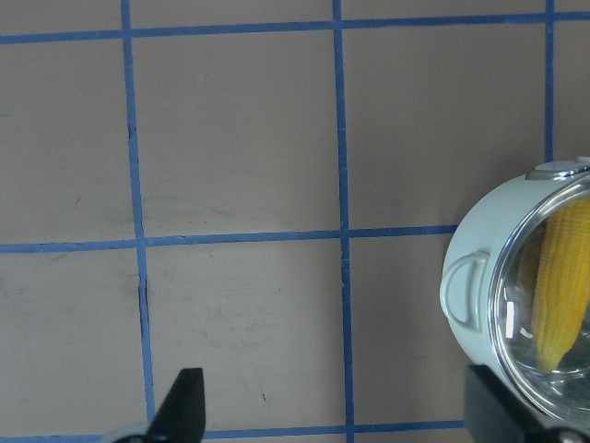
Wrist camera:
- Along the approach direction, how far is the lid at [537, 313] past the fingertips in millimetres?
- 278 millimetres
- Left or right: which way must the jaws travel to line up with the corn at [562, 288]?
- Right
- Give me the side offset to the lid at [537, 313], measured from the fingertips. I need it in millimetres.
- 238 millimetres to the right
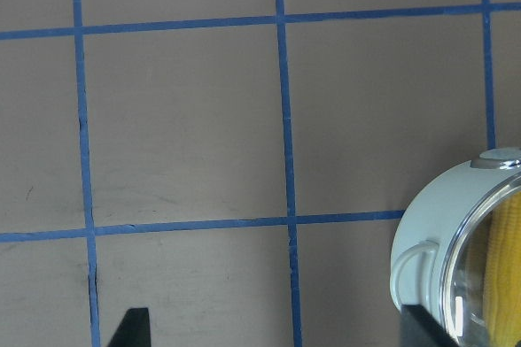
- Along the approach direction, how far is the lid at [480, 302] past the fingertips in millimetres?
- 264 millimetres
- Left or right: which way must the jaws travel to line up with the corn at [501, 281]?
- Right
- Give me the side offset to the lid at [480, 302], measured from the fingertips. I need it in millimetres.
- 244 millimetres to the right
